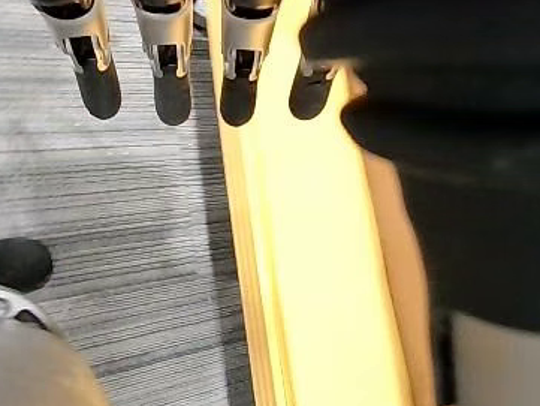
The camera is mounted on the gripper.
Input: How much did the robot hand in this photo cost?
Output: Can't tell from the photo
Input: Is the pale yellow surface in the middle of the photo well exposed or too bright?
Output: Too bright, looks washed out
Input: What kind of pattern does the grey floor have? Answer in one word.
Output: Stripes
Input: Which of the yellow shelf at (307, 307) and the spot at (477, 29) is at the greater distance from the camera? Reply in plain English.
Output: I'd go with the yellow shelf at (307, 307).
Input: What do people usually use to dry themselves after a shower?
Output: A towel
